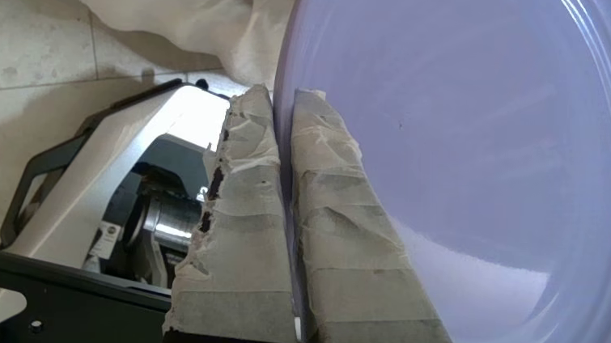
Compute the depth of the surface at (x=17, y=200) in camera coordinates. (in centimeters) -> 78 cm
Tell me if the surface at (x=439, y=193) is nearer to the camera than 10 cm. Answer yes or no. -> No
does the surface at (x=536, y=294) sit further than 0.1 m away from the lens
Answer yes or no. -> Yes
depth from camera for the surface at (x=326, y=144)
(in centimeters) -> 12 cm
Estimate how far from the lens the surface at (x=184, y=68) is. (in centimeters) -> 105 cm
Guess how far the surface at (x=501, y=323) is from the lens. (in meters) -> 0.20 m
